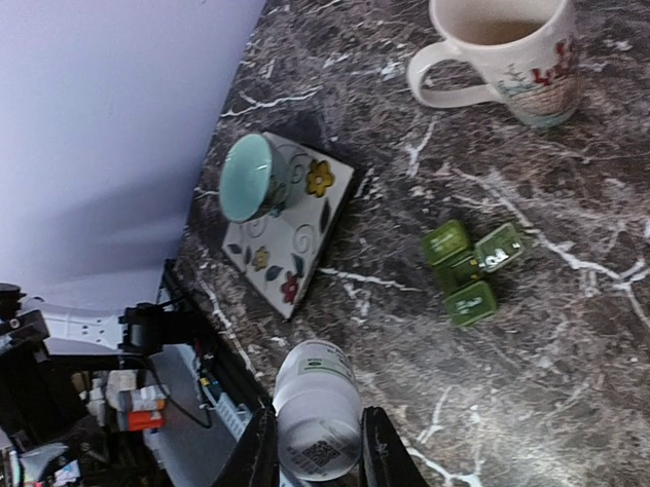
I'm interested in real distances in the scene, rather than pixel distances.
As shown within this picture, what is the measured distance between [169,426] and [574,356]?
81.7 cm

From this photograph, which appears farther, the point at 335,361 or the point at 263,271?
the point at 263,271

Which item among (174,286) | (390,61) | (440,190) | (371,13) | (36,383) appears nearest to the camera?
(36,383)

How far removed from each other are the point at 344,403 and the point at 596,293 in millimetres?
242

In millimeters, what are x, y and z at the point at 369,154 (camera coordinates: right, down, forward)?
(51, -101, 392)

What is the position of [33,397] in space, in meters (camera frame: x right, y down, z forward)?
(-0.203, 0.108, 0.171)

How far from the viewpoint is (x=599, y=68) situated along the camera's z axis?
0.22 m

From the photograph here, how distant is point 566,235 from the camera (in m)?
0.24

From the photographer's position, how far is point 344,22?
44.5 cm

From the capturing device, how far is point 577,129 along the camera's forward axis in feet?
0.77

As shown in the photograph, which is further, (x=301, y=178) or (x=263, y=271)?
(x=263, y=271)

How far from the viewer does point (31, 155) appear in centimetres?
48.4

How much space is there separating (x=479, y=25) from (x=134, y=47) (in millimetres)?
625

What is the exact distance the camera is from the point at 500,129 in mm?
287

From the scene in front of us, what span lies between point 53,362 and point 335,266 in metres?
0.31

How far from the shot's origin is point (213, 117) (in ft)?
2.29

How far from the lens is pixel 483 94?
0.25 m

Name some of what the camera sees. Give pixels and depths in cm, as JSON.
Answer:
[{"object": "flowered tile", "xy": [291, 219], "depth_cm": 46.0}, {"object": "white pill bottle", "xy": [319, 409], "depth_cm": 8.8}, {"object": "pill box", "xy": [471, 270], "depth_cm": 29.1}, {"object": "teal cup", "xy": [248, 178], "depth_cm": 46.1}]
